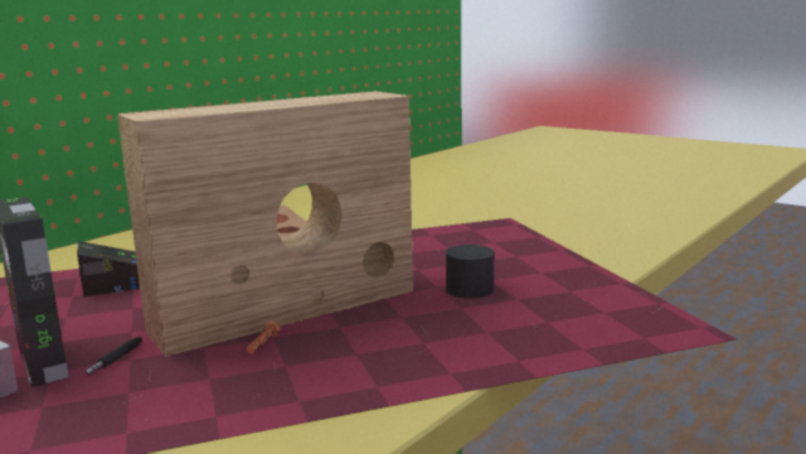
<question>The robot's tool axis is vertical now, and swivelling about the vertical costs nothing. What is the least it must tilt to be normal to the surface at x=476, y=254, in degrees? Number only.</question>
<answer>2</answer>
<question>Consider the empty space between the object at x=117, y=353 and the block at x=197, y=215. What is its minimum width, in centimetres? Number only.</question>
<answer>0.7</answer>
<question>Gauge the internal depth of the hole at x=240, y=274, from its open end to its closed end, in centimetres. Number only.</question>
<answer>0.5</answer>
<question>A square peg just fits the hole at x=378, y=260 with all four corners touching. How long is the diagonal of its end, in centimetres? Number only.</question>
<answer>2.9</answer>
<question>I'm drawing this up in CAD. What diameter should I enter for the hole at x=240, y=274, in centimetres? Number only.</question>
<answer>1.4</answer>
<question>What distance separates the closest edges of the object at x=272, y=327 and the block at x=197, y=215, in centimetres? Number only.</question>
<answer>0.5</answer>
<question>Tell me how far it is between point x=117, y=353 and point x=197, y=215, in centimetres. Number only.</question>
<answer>10.6</answer>
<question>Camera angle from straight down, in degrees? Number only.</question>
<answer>74</answer>
